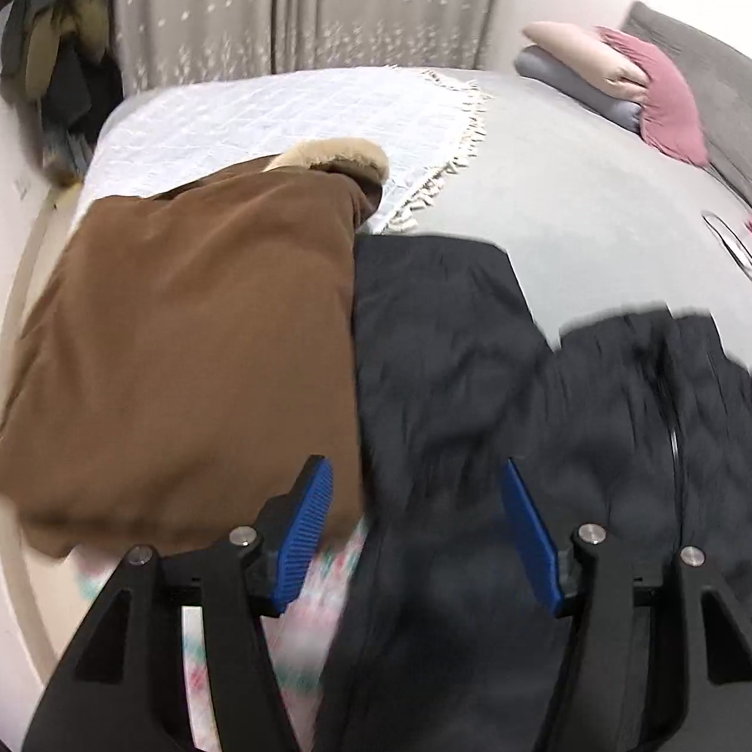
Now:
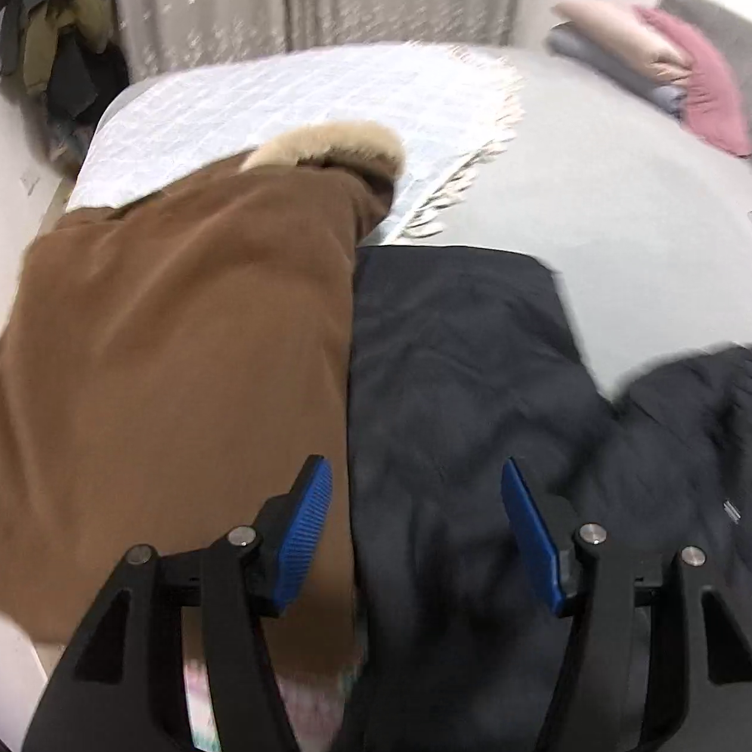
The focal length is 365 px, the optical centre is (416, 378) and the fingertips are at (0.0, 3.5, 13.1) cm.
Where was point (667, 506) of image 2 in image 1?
[611, 435]
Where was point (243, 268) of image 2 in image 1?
[273, 240]
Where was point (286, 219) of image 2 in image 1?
[305, 208]
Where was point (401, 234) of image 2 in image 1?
[385, 227]
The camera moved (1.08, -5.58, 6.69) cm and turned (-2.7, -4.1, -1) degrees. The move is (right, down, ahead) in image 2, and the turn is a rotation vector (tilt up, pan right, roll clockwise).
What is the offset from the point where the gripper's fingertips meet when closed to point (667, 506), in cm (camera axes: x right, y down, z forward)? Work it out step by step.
Same point in image 1: (611, 435)
Lens distortion: too large to triangulate
Depth ≈ 15.8 cm
Right of the camera ≈ 13.9 cm
Down from the camera ≈ 7.1 cm
From the fingertips = (right, down, depth) - fingertips = (13.9, 7.1, 15.8) - (0.0, 3.5, 13.1) = (13.9, 3.6, 2.7) cm
If I closed now, would that point be between the fingertips? no
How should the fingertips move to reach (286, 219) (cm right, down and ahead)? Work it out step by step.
Same point in image 1: (305, 208)
Lens distortion: large, but it mostly cancels out here
With the camera's turn undone = (305, 208) rotated by (2.7, 4.1, 1) degrees = (334, 188)
Shift in x = 334 - 286 = 48 px
Pixels from centre = 334 - 416 = -82 px
Depth = (focal length · move right - pixels from centre · move ahead) / shift = (365 · 1.08 - (-82) · 6.69) / 48 = (394.2 - (-548.58)) / 48 = 942.78 / 48 = 19.6 cm
Right of the camera ≈ -7.9 cm
Down from the camera ≈ -9.6 cm
From the fingertips = (right, down, depth) - fingertips = (-7.9, -9.6, 19.6) - (0.0, 3.5, 13.1) = (-7.9, -13.1, 6.5) cm
If I closed now, would that point be between the fingertips? no
